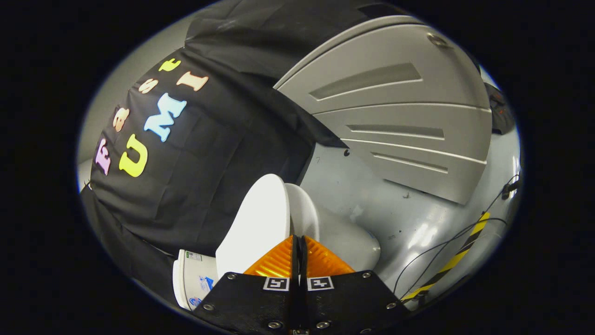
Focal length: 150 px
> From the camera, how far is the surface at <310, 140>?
124.1 cm
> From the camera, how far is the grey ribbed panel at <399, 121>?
19.2 cm
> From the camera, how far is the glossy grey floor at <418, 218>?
39.6 cm
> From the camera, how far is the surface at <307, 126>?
110.1 cm
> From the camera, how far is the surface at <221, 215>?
94.2 cm
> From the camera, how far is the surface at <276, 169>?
112.2 cm
